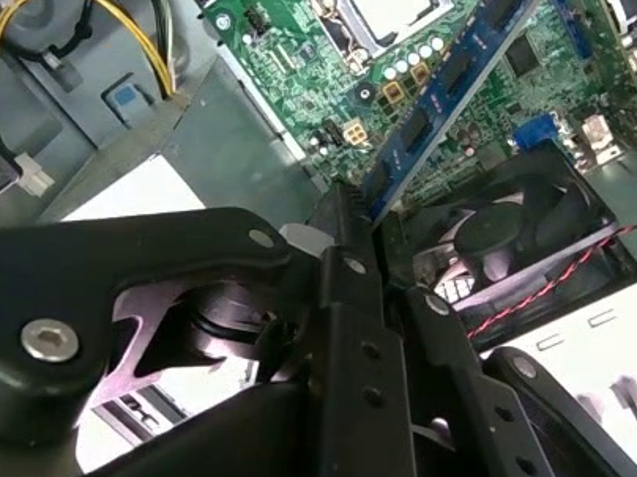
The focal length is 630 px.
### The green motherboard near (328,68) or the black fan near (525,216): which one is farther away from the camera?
the green motherboard

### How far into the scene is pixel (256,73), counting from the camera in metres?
0.356 metres

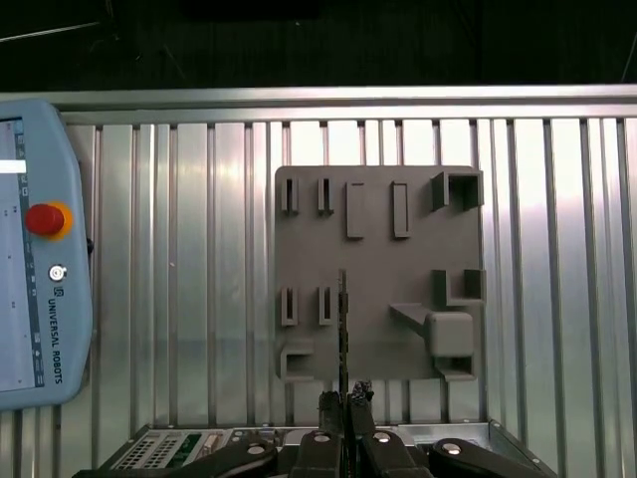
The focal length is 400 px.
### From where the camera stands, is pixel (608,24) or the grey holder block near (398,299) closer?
the grey holder block near (398,299)

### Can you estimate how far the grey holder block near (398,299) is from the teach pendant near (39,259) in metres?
0.350 metres

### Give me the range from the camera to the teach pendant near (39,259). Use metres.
0.370 metres

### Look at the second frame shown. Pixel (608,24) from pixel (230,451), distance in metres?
1.697 metres

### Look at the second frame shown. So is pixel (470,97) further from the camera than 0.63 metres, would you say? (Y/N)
N

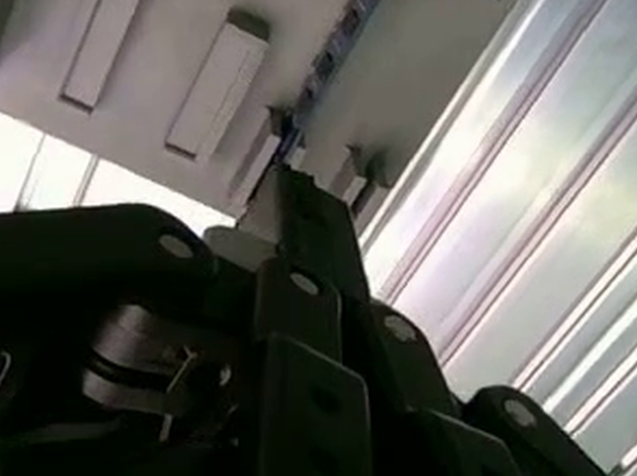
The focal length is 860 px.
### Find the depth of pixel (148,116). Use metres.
0.329 metres

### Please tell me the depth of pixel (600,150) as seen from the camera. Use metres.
0.354 metres

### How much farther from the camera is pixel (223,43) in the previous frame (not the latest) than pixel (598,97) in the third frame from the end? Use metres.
0.881 metres

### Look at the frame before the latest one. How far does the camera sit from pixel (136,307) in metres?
0.403 metres

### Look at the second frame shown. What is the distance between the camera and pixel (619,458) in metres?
0.399 metres

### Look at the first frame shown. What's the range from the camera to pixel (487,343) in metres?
0.256 metres

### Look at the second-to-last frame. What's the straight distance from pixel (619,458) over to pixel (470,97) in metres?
0.402 metres

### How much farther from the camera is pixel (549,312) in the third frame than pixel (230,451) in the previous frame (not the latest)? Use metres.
0.289 metres

